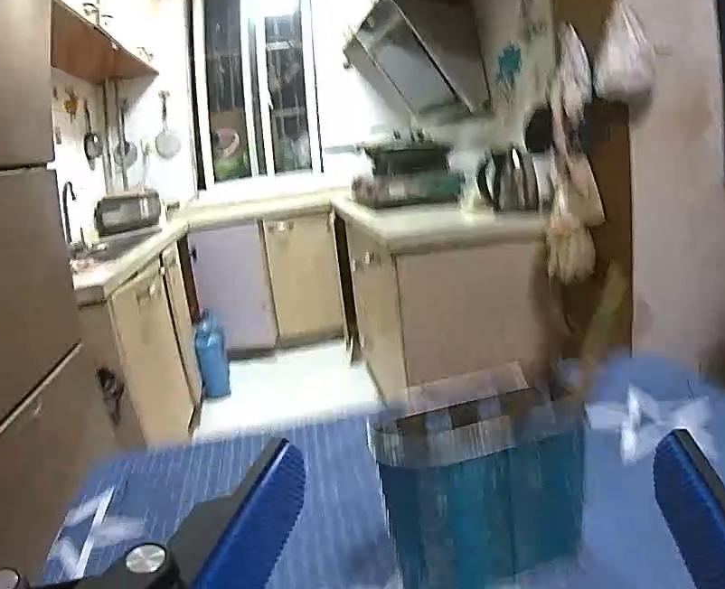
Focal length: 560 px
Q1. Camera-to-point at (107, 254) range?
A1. 6.5 feet.

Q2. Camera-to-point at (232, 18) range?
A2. 10.1 feet.

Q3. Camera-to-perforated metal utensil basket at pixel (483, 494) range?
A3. 1.1 feet.

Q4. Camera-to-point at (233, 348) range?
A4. 9.8 feet.

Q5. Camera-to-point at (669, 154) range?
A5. 4.1 feet.

